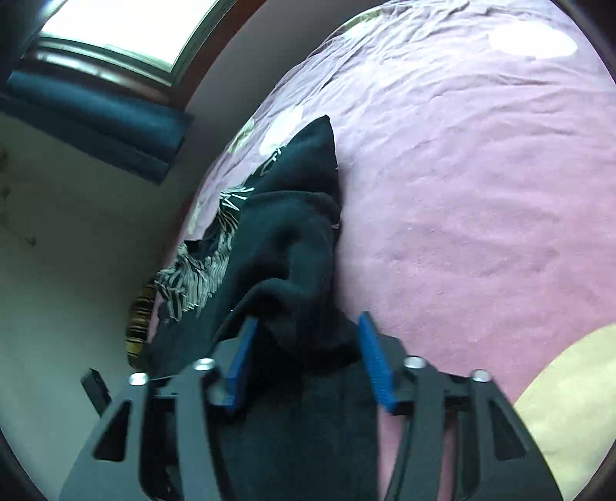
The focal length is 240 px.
1. Tell me which of the black sweatshirt located at [292, 247] and the surface at [380, 107] sits nearer to the lens.
the black sweatshirt located at [292, 247]
2. Is the surface at [141, 321] out past 0.5 metres from the camera?
yes
3. From where the camera is, is the surface at [500, 273] the more distant one compared to the surface at [403, 249]?
no
